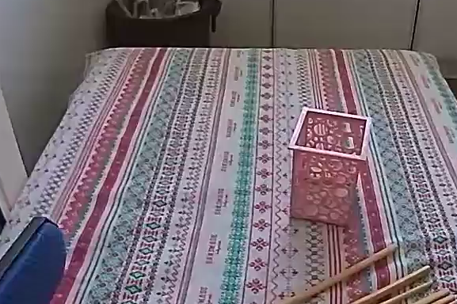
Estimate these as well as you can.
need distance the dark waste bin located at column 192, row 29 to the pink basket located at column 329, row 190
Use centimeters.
That's roughly 69.6 cm.

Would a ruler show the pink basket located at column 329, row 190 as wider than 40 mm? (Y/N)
Y

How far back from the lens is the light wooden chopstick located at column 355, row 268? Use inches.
Its depth is about 17.9 in.

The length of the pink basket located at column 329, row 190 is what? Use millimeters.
About 119 mm, I think.

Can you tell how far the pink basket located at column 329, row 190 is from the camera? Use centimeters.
Approximately 49.1 cm.

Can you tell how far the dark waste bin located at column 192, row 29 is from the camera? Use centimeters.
Maybe 110.3 cm.

